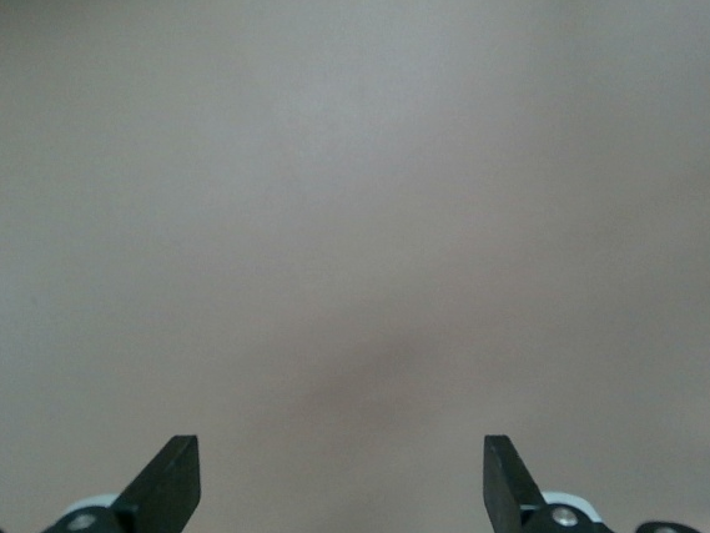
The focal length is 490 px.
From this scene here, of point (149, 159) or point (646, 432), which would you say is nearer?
point (149, 159)

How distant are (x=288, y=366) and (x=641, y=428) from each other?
43.0 centimetres

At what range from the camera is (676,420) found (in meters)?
0.568

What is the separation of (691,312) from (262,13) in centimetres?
59.5

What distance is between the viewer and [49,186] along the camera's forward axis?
0.535m

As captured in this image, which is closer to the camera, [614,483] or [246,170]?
[246,170]

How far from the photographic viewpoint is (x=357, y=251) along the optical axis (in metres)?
0.544

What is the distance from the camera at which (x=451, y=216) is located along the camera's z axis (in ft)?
1.770

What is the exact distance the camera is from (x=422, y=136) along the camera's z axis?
0.529 m

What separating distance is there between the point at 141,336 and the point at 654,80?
2.114ft

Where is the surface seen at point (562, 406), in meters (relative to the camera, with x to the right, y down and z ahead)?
(0.246, 0.166, 0.565)

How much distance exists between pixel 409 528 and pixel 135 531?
0.543 meters

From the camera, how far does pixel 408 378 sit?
561 millimetres

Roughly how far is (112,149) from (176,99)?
3.47 inches

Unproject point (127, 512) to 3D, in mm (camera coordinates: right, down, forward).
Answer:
(-54, 58, 116)

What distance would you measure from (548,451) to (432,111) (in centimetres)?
42.1

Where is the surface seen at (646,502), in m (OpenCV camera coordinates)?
(0.359, 0.290, 0.580)

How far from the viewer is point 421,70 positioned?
1.709 feet

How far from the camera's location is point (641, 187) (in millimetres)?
536

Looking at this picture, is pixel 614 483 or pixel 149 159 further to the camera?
pixel 614 483

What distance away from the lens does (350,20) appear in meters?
0.515
